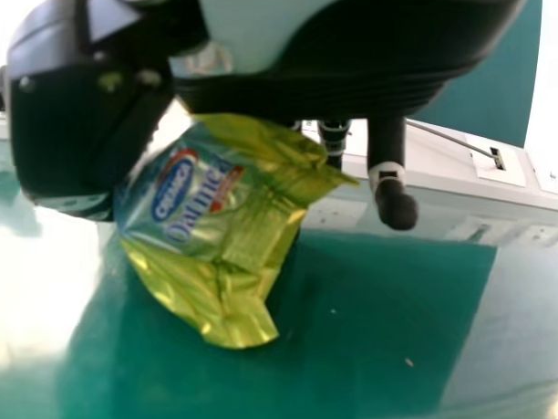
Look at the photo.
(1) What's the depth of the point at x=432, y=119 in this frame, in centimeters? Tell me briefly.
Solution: In camera coordinates, the point at x=432, y=119 has a depth of 51.7cm.
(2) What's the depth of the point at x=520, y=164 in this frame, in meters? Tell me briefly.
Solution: From the viewpoint of this photo, the point at x=520, y=164 is 0.493m away.
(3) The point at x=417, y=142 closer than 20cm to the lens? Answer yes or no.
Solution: No.
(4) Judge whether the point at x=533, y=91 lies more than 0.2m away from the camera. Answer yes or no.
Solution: Yes.
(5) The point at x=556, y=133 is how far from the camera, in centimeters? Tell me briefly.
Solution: Looking through the camera, the point at x=556, y=133 is about 54.2cm away.
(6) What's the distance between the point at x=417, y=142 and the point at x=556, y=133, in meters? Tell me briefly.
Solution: From the point at x=417, y=142 to the point at x=556, y=133 it is 0.369m.
